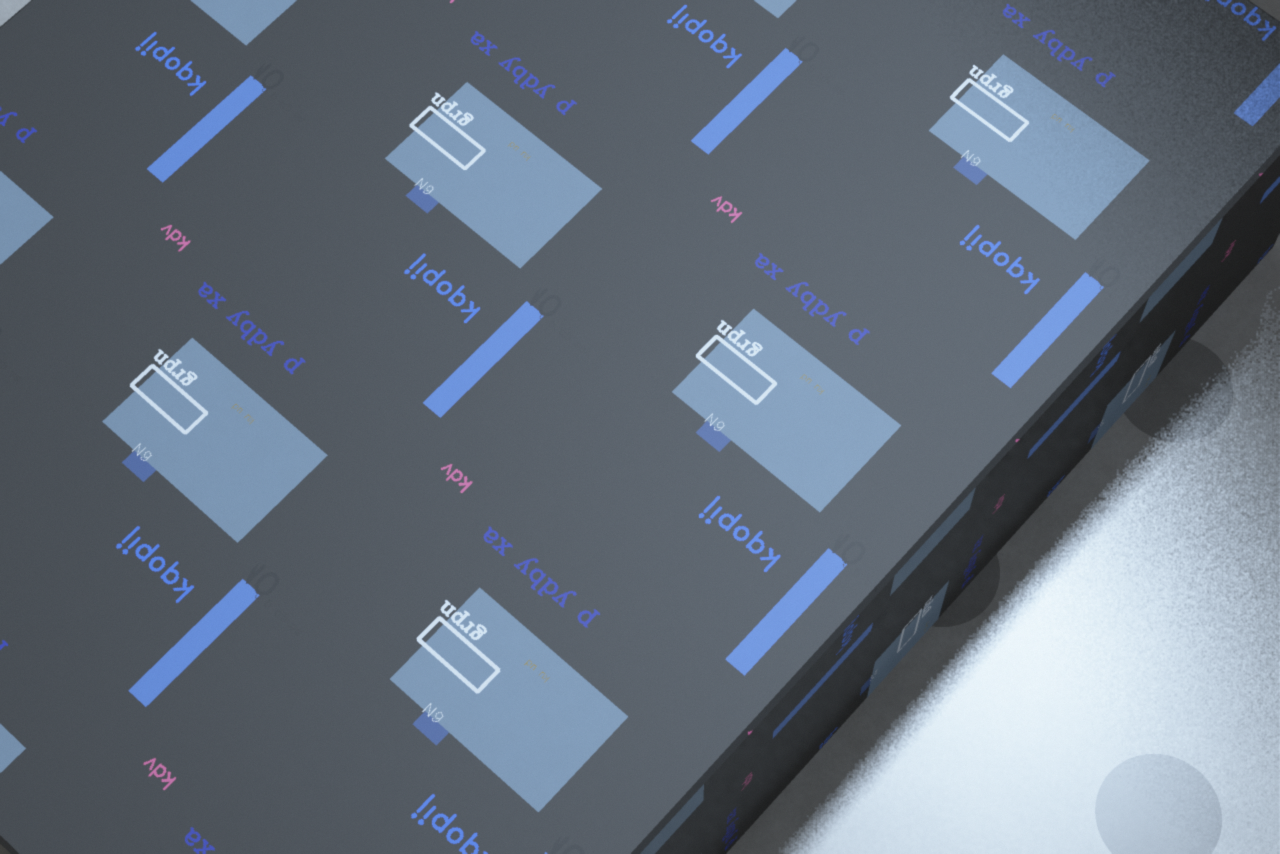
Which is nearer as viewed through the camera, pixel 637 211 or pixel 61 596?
pixel 61 596

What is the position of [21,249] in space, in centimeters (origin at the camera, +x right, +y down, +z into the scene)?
(-8.9, -2.5, 35.4)

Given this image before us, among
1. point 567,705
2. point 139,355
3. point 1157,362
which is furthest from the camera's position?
point 1157,362

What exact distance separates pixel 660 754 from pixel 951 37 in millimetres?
118

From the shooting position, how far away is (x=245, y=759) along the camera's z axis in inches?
12.74

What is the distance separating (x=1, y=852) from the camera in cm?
37.7

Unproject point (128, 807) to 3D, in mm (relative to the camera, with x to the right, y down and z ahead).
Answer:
(-67, 50, 321)

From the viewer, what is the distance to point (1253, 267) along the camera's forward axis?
411 millimetres

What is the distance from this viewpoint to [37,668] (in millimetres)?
329

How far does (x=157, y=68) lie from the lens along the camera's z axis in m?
0.37

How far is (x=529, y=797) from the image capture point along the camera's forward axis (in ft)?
1.05

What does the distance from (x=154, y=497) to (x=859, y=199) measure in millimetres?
108

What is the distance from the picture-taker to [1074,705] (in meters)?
0.38

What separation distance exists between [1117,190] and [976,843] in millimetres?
101

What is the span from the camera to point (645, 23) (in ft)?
1.21

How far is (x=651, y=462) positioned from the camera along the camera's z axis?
1.114 feet

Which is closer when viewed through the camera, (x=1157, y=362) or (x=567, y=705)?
(x=567, y=705)

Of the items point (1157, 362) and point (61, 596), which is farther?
point (1157, 362)

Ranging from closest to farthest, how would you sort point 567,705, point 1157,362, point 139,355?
point 567,705 < point 139,355 < point 1157,362

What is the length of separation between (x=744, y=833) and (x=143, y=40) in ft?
0.49

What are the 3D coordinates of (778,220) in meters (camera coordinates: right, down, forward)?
(0.020, -0.030, 0.354)

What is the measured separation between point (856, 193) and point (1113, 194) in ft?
0.12

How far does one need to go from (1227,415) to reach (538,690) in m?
0.14
